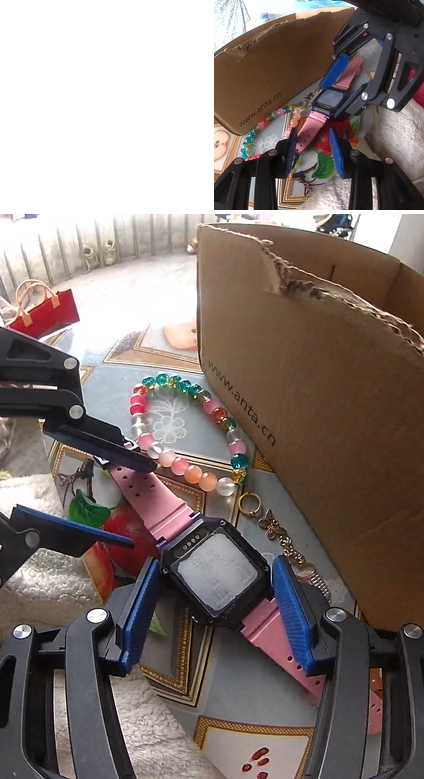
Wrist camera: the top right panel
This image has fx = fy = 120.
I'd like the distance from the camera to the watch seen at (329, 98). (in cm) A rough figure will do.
14 centimetres or so.
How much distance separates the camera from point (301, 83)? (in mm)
It's roughly 173 millimetres from the lens.
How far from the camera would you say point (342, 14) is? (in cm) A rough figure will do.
The camera is 15 centimetres from point (342, 14).
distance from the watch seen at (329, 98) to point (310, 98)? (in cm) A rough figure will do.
I'd say 4 centimetres.
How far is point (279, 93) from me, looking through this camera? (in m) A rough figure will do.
0.15 metres, roughly.
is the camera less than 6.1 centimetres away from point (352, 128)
Nope
